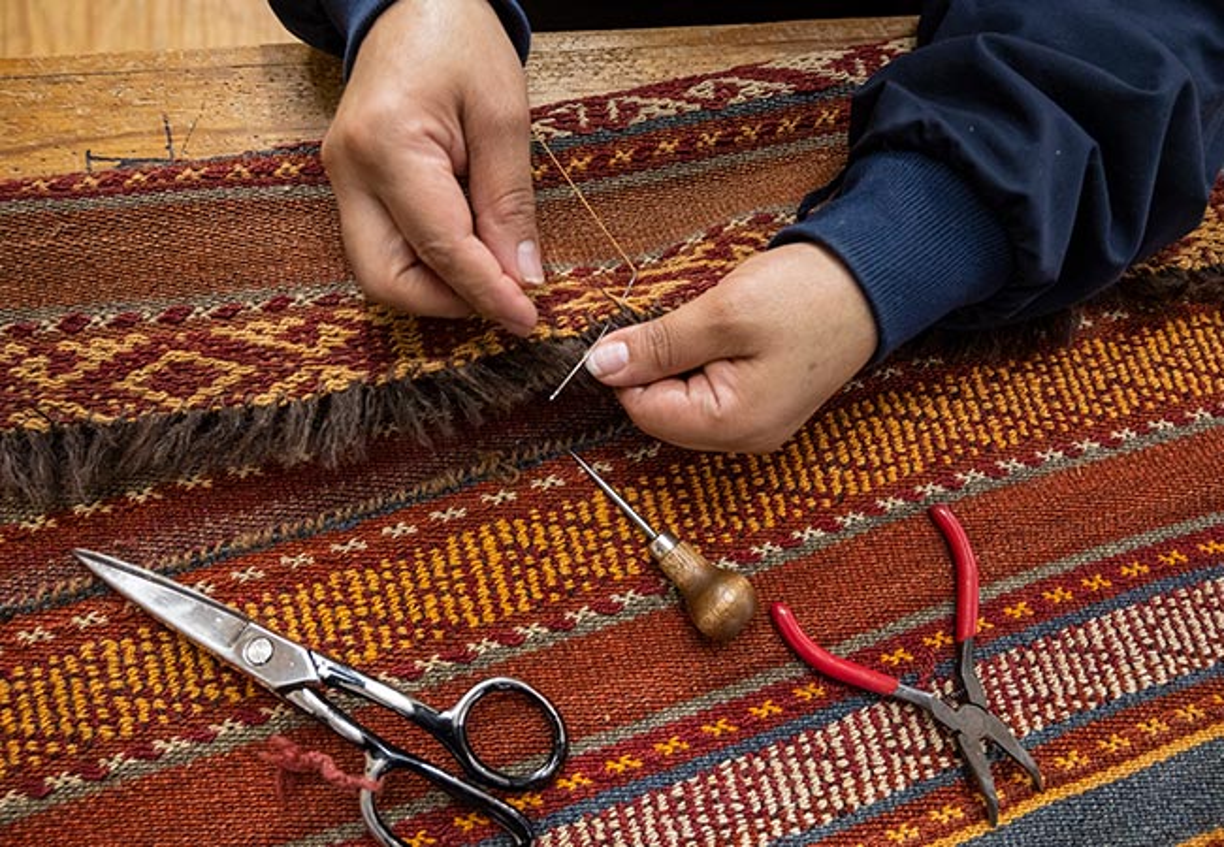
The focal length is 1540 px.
[request] Could you estimate how far the textile tassel is from the camera?
[reply] 65.3 cm
